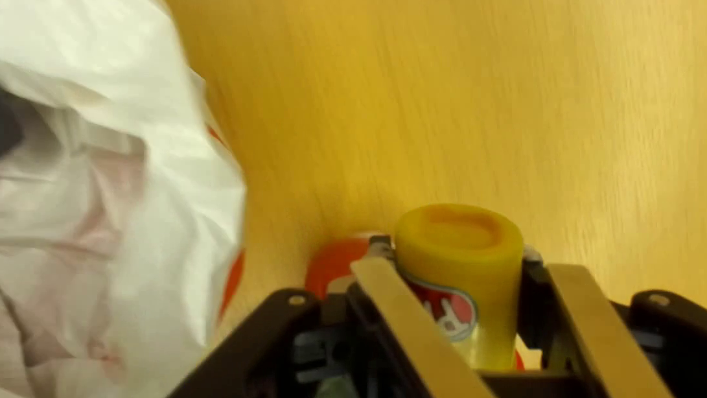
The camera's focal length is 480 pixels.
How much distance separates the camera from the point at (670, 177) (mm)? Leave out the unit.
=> 371
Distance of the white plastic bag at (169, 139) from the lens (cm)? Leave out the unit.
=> 20.3
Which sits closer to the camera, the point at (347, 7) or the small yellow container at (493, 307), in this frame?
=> small yellow container at (493, 307)
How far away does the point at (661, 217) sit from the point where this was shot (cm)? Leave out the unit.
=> 37.9
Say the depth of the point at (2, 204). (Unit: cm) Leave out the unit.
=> 32.9
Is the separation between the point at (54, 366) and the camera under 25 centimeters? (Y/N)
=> N
